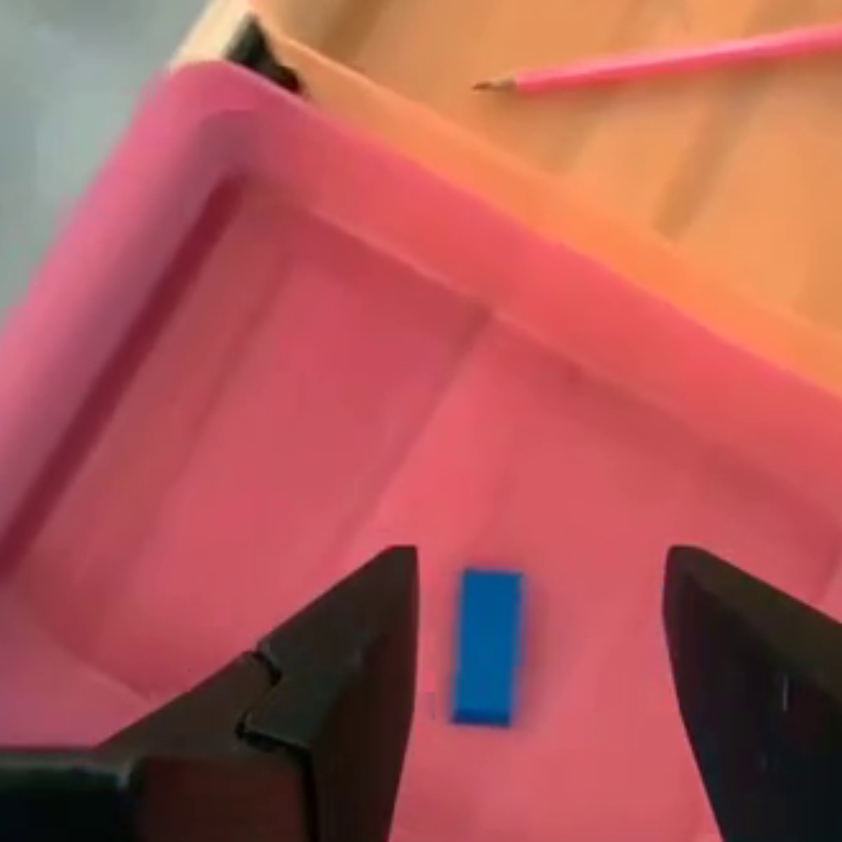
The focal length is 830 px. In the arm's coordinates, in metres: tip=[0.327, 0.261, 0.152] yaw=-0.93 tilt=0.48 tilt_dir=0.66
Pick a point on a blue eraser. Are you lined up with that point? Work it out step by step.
Blue eraser: pixel (487, 647)
Spot straight below the gripper: (521, 566)
Gap right in the image ~ -0.012 m
Gap up in the image ~ -0.024 m
Image right, in the arm's axes = (cos(yaw), sin(yaw)) = (cos(-0.93), sin(-0.93)) = (0.598, -0.802)
Image up, in the arm's axes = (-sin(yaw), cos(yaw)) = (0.802, 0.598)
Move = gap right * image right + gap up * image up = -0.012 * (0.598, -0.802) + (-0.024) * (0.802, 0.598) = (-0.026, -0.005) m
Goal = tip + move = (0.327, 0.261) + (-0.026, -0.005) = (0.301, 0.256) m
Distance to move = sqrt((-0.026)**2 + (-0.005)**2) = 0.026 m
Lined up (within 0.02 m)? 0.026 >= 0.02, so no
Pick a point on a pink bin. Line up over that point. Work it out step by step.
Pink bin: pixel (298, 410)
Spot straight below the gripper: (521, 566)
Gap right in the image ~ -0.073 m
Gap up in the image ~ 0.052 m
Image right, in the arm's axes = (cos(yaw), sin(yaw)) = (cos(-0.93), sin(-0.93)) = (0.598, -0.802)
Image up, in the arm's axes = (-sin(yaw), cos(yaw)) = (0.802, 0.598)
Move = gap right * image right + gap up * image up = -0.073 * (0.598, -0.802) + 0.052 * (0.802, 0.598) = (-0.002, 0.090) m
Goal = tip + move = (0.327, 0.261) + (-0.002, 0.090) = (0.325, 0.351) m
Distance to move = sqrt((-0.002)**2 + 0.090**2) = 0.090 m
Lined up before moving (within 0.02 m)? 0.090 >= 0.02, so no
